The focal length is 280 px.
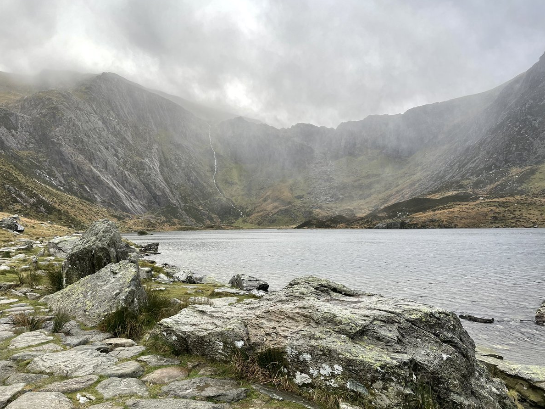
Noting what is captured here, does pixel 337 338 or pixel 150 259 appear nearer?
pixel 337 338

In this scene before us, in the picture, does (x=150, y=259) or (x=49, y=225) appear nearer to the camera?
(x=150, y=259)

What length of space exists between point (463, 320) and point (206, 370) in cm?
1935

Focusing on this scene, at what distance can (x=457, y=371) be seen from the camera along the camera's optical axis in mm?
5762

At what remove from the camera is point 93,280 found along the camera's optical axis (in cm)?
1081

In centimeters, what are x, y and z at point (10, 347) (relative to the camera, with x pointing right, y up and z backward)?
(-647, -355, -683)

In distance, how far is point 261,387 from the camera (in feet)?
18.1

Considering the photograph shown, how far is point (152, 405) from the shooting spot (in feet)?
14.8

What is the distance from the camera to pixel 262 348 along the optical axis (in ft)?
20.8

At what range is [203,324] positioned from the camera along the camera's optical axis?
7322 mm

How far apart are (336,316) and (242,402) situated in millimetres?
2803

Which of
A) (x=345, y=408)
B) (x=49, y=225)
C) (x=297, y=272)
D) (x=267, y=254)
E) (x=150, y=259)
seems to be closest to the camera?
(x=345, y=408)

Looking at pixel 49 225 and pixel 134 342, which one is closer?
pixel 134 342

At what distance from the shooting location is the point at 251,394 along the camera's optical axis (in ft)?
17.1

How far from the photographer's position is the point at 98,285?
1046cm

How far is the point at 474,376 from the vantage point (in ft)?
19.9

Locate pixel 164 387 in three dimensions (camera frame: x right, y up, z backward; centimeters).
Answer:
(-205, -351, -527)

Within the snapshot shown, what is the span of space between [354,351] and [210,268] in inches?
1428

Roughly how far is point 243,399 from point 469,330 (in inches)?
682

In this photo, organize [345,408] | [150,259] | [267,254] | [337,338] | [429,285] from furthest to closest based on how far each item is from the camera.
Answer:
[267,254]
[150,259]
[429,285]
[337,338]
[345,408]

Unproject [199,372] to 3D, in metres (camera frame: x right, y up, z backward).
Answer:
(-1.59, -3.68, -6.02)

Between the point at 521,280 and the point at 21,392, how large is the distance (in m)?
40.8

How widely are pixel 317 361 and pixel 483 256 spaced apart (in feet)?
190
